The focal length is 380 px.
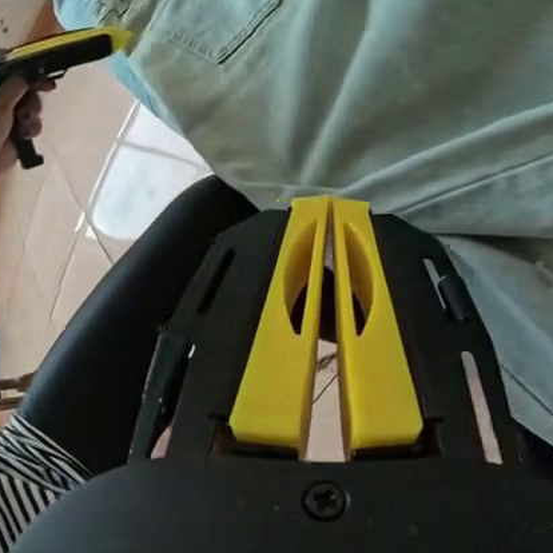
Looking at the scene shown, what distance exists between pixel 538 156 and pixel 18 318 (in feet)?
10.325

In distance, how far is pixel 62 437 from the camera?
345 millimetres

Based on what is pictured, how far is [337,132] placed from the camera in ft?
0.975

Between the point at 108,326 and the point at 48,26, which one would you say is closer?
the point at 108,326

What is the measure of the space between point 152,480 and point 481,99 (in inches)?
11.38

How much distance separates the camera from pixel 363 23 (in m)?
0.277

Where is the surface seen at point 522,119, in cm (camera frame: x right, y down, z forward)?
(17.0, -10.5, 20.9)

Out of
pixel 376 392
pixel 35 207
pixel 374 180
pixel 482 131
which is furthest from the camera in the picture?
pixel 35 207

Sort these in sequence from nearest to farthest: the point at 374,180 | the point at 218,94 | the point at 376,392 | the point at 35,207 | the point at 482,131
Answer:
the point at 376,392, the point at 482,131, the point at 374,180, the point at 218,94, the point at 35,207

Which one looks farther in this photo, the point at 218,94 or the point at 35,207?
the point at 35,207

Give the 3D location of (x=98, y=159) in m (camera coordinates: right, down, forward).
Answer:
(-0.952, -0.574, 1.814)

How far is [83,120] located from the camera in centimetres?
195.8

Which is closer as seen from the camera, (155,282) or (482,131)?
(482,131)

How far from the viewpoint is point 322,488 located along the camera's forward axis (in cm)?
5.3

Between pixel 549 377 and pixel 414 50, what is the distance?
0.266 meters

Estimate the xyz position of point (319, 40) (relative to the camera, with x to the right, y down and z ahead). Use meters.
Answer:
(0.036, -0.217, 0.304)

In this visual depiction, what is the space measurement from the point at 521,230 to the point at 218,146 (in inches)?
11.13

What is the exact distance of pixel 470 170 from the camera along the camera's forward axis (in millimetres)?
237

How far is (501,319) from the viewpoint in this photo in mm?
229

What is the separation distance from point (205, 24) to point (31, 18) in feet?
10.693

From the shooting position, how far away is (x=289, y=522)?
4.9 cm

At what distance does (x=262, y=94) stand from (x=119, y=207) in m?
1.517

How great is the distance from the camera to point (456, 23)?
0.722 feet
